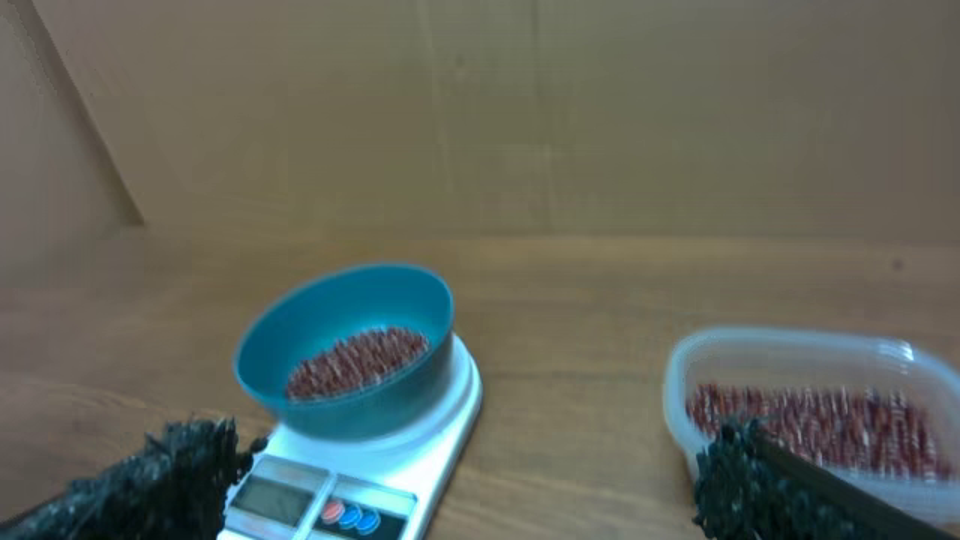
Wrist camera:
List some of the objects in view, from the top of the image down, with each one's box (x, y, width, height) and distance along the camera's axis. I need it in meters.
teal plastic bowl: [234, 264, 220, 176]; 0.433 m
clear plastic container: [663, 327, 297, 198]; 0.337 m
red bean: [286, 327, 143, 73]; 0.406 m
white digital kitchen scale: [218, 336, 265, 204]; 0.338 m
red bean: [686, 384, 268, 98]; 0.290 m

